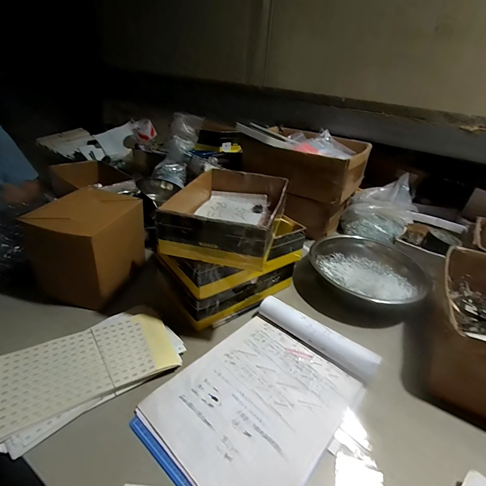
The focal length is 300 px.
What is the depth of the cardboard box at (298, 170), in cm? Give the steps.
Edge pixels: (242, 167), (365, 170)
Real size ~ 35.8 cm
Apparent size = sqrt((365 - 242)**2 + (170 - 167)**2) = 123 px
Distance from the camera = focal length * real size / apparent size = 300 * 35.8 / 123 = 87.3 cm
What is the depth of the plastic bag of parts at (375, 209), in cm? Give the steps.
Edge pixels: (340, 218), (412, 217)
Real size ~ 21.0 cm
Apparent size = sqrt((412 - 340)**2 + (218 - 217)**2) = 72 px
Distance from the camera = focal length * real size / apparent size = 300 * 21.0 / 72 = 87.5 cm
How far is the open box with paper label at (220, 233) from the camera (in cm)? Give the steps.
Edge pixels: (157, 210), (275, 231)
Real size ~ 21.9 cm
Apparent size = sqrt((275 - 157)**2 + (231 - 210)**2) = 120 px
Distance from the camera = focal length * real size / apparent size = 300 * 21.9 / 120 = 54.8 cm
